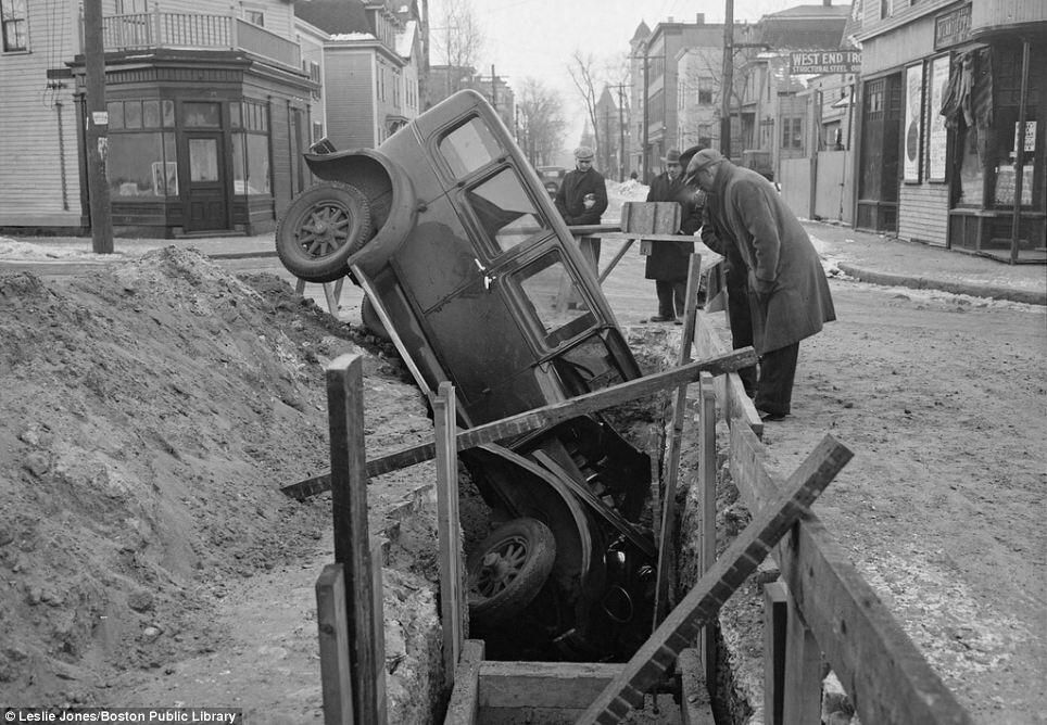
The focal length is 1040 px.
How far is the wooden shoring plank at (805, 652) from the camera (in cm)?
245.7
